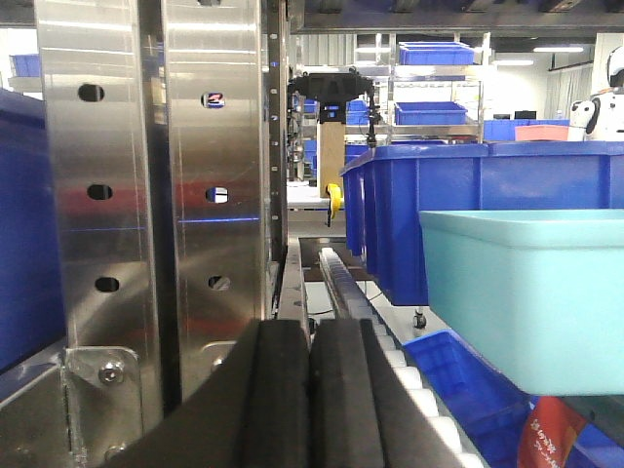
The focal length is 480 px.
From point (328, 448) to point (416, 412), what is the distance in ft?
0.061

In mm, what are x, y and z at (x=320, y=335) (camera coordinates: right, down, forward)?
(4, 26, 101)

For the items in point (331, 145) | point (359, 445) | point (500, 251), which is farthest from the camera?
point (331, 145)

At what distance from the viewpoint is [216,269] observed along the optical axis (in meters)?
0.260

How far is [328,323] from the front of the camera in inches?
4.15

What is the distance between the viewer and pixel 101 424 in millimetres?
265

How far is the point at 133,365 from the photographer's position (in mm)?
260

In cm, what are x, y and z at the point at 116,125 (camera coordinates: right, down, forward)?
(-9.1, -4.3, 24.2)

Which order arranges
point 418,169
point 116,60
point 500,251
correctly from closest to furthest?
1. point 116,60
2. point 500,251
3. point 418,169

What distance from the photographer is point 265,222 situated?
0.262 metres

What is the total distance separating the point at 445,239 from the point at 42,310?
1.018ft

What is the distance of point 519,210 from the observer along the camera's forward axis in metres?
0.497

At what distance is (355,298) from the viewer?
1.901 ft

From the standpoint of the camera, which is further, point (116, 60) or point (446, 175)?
point (446, 175)

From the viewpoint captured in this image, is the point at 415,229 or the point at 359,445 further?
the point at 415,229

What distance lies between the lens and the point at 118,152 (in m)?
0.244

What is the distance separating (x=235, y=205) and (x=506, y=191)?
0.344 meters

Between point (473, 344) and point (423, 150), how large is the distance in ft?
0.679

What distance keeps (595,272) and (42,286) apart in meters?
0.344

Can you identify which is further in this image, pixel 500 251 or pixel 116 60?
pixel 500 251

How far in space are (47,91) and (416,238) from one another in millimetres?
366

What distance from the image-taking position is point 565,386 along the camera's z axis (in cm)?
27.3

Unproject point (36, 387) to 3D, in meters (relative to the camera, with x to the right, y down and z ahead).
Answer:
(-0.127, 0.086, 0.237)
